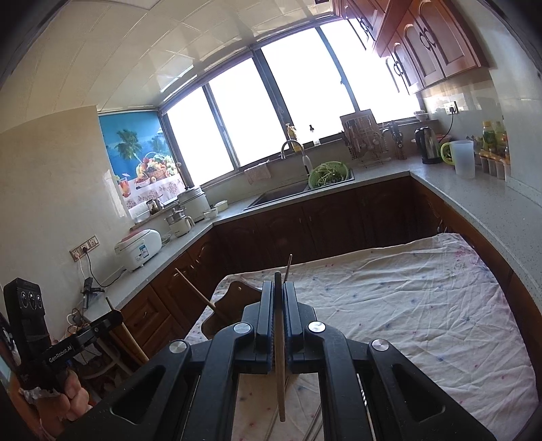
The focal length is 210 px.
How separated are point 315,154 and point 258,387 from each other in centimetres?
166.0

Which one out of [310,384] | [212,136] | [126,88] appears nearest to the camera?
[310,384]

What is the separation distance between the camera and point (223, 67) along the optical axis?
1591 mm

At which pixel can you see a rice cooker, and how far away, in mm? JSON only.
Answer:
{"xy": [139, 249], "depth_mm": 1150}

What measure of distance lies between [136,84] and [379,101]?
221.1 cm

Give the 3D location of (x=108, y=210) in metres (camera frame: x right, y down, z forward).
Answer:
(-1.305, -0.172, 1.241)

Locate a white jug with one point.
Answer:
(464, 158)

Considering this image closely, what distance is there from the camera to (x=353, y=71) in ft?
4.403

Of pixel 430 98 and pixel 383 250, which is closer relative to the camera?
pixel 383 250

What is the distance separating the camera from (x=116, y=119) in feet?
4.590

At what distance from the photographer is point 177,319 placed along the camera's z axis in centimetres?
108.3

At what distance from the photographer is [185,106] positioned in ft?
6.330

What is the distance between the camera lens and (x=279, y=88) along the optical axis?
162.2cm

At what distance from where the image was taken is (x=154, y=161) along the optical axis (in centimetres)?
187.3

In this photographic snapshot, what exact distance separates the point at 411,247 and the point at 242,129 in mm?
1943

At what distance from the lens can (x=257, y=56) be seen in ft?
4.894

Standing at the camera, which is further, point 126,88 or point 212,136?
point 212,136

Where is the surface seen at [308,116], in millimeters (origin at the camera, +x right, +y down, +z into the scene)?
(298, -1049, 1668)

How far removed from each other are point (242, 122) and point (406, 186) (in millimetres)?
1631

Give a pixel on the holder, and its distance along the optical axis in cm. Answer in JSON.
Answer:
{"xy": [234, 299], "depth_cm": 34.8}
